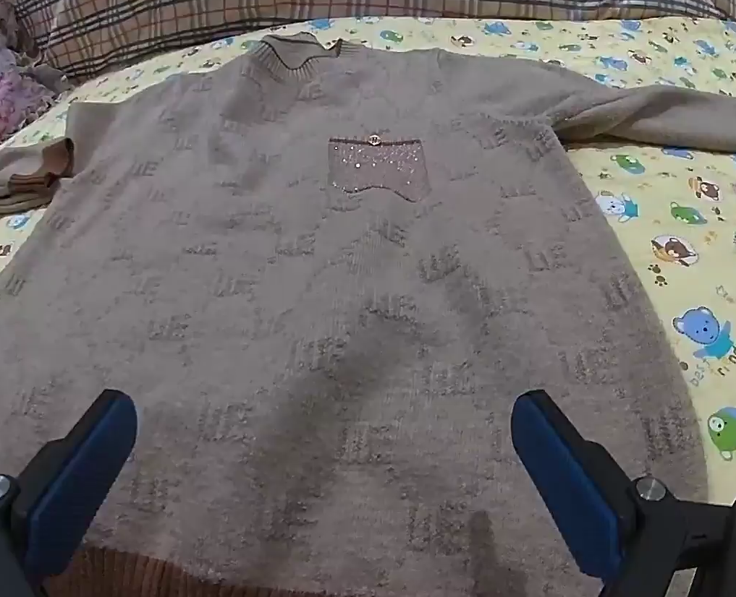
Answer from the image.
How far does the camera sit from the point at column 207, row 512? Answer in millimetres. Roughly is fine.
157
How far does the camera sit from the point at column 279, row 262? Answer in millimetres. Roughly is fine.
257
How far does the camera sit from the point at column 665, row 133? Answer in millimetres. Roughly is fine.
282
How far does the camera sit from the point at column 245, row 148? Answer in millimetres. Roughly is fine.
343
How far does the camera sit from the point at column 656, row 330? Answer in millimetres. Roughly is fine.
172
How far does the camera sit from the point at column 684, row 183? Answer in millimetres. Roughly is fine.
255
